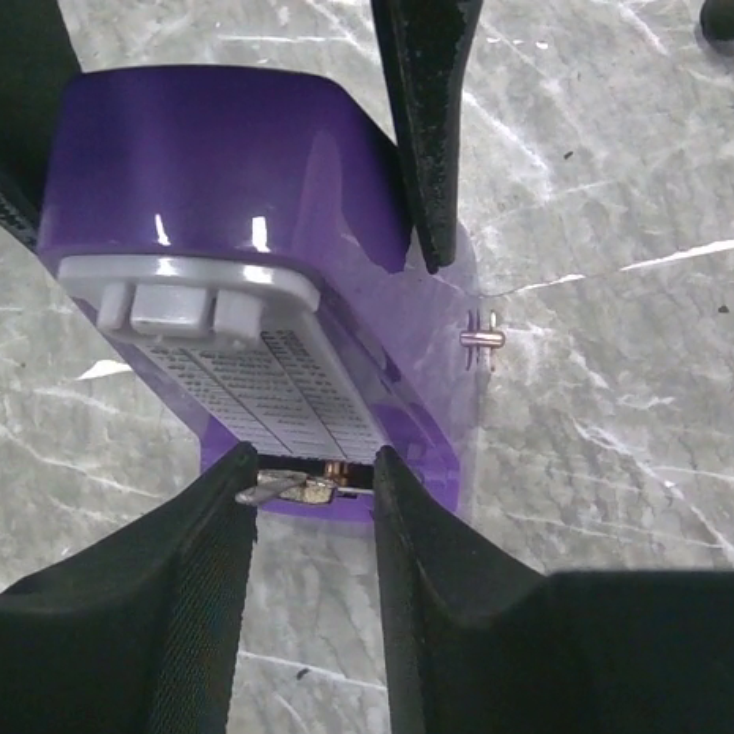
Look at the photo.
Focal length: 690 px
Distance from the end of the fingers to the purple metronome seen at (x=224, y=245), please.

It's 0.078 m.

